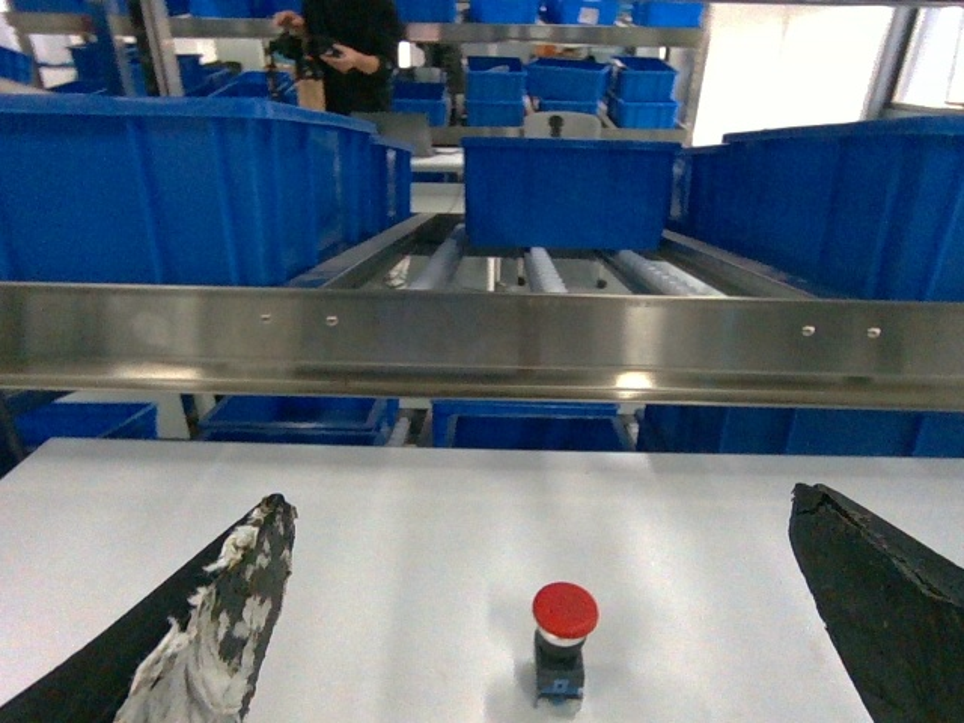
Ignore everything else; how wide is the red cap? 1.5 inches.
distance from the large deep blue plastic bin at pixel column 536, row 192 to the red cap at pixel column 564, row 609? 29.6 inches.
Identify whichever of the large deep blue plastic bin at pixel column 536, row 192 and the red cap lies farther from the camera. The large deep blue plastic bin.
